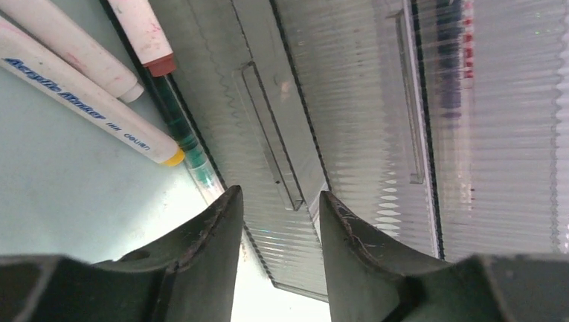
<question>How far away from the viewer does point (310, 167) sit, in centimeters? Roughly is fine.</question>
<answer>Around 16 cm</answer>
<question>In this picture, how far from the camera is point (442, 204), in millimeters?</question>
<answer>Around 145 mm</answer>
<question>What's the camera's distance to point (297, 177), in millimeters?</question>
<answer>Around 157 mm</answer>
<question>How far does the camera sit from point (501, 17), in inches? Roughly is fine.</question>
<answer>Around 4 in</answer>
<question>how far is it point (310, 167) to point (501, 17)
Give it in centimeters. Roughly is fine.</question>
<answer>Around 9 cm</answer>
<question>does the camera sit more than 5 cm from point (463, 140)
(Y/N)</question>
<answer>Y</answer>
